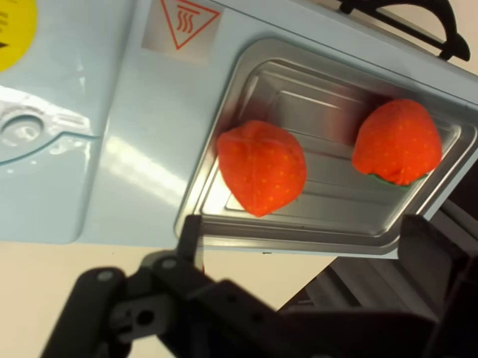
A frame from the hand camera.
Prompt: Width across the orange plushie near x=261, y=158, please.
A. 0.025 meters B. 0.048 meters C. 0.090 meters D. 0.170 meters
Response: B.

